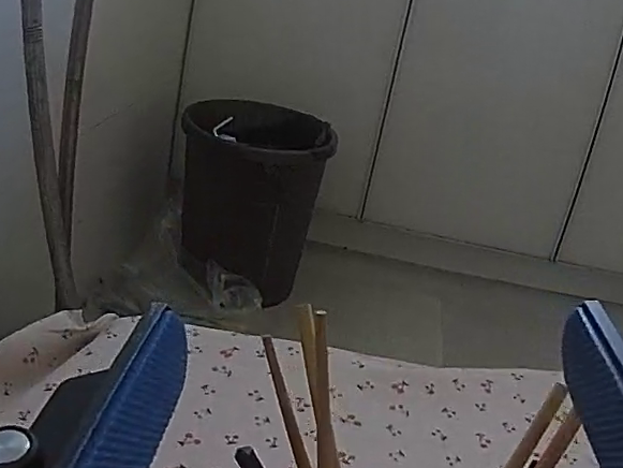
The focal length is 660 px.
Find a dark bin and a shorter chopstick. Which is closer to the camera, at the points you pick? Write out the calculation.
Dark bin: at (254, 159), depth ≈ 96.7 cm
Shorter chopstick: at (248, 459), depth ≈ 23.4 cm
Compare the depths: 23.4 < 96.7
Closer to the camera: shorter chopstick
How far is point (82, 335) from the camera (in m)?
0.54
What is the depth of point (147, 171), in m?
1.14
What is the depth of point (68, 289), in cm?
57.6
